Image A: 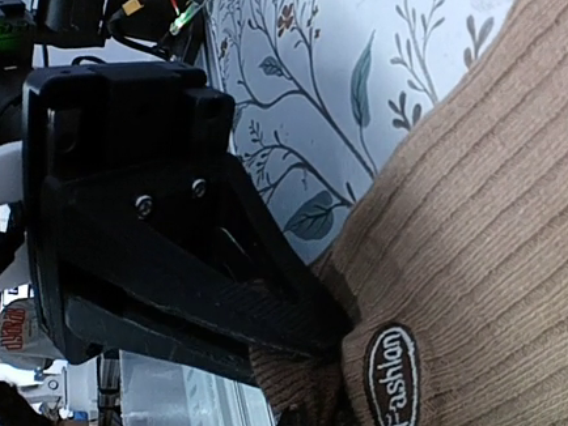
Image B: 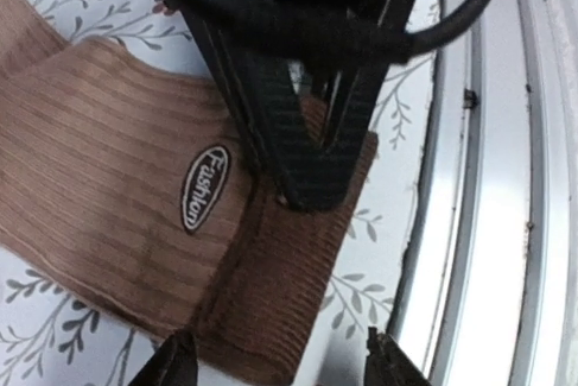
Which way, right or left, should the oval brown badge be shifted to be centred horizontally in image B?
right
